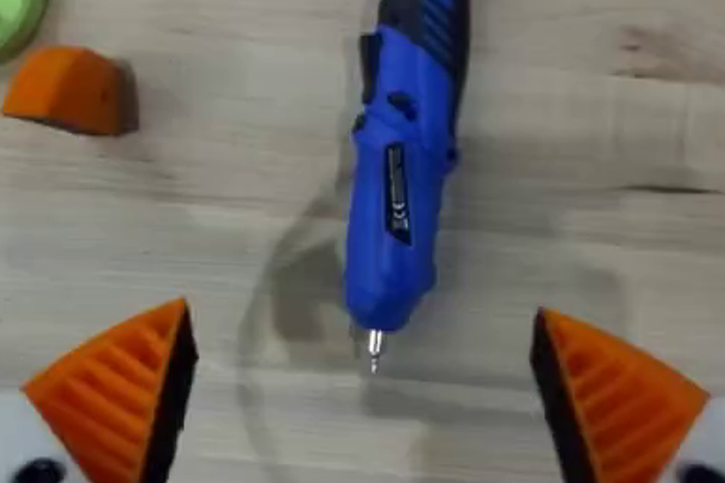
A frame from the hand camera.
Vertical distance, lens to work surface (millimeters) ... 385
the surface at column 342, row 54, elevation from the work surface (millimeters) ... 0
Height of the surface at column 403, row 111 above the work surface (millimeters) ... 40
